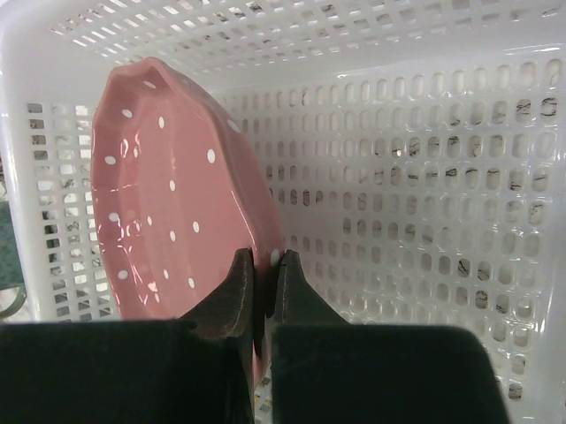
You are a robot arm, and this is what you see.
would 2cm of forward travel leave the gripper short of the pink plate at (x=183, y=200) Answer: yes
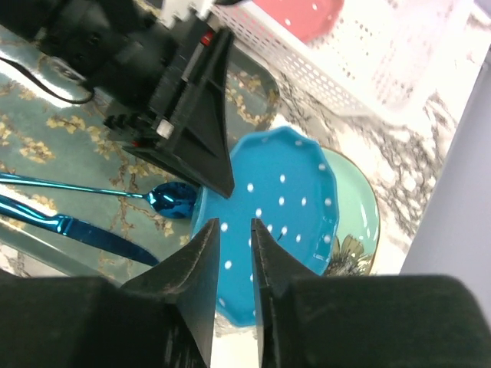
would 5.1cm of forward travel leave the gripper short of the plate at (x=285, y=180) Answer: yes
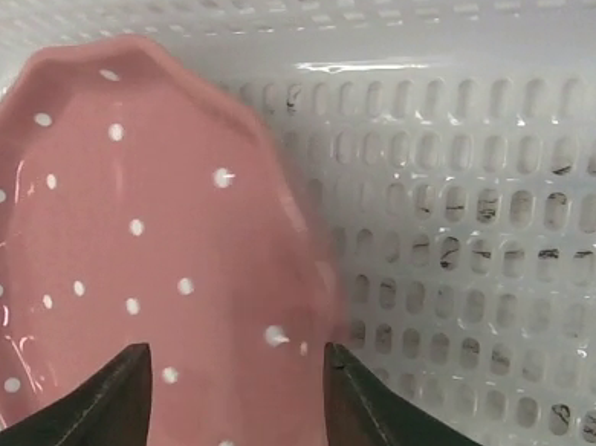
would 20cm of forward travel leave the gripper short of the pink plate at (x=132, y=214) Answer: no
